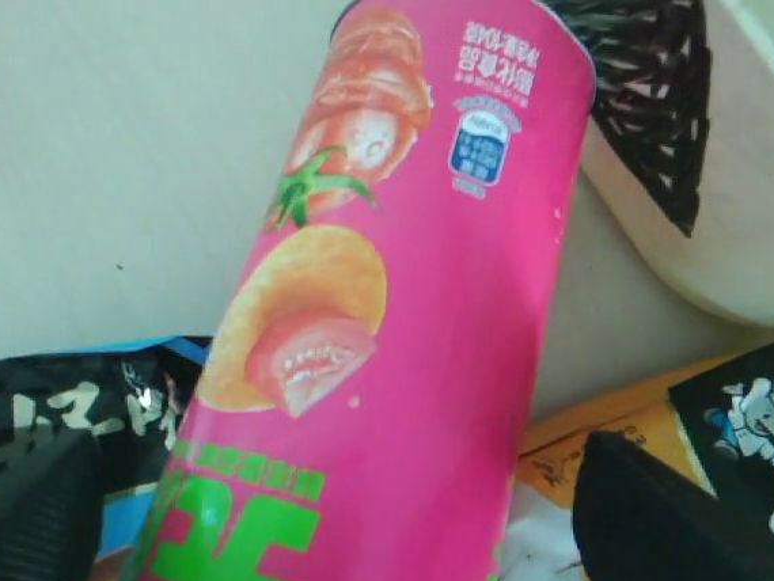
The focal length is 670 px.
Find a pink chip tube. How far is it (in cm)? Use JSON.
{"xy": [380, 382], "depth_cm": 10.4}
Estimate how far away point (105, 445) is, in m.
0.109
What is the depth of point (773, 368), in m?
0.165
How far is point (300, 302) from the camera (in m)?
0.111
